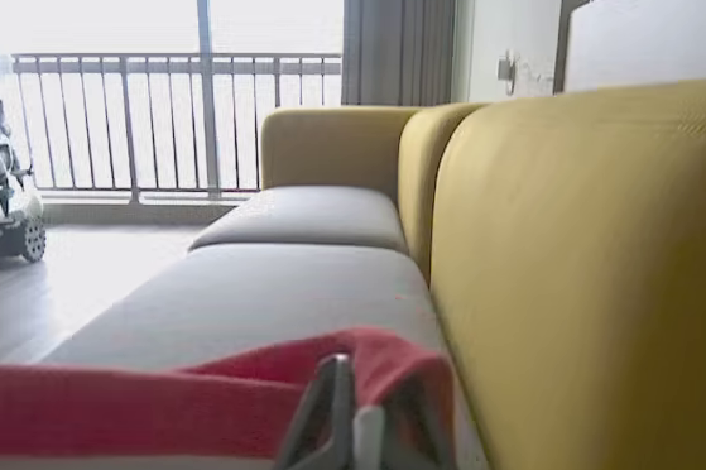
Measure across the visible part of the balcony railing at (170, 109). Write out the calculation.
Actual size ≈ 75.2 cm
Edge pixels: (170, 54), (170, 196)
Apparent size = 196 - 54 = 142 px
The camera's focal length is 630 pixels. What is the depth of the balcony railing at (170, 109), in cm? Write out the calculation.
Depth = focal length × actual size / apparent size = 630 × 75.2 / 142 = 333.6 cm
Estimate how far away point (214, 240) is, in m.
1.506
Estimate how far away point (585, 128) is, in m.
0.479
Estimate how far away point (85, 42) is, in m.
3.311
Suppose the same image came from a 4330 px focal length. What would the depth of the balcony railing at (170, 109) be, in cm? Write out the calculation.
Depth = focal length × actual size / apparent size = 4330 × 75.2 / 142 = 2293.1 cm
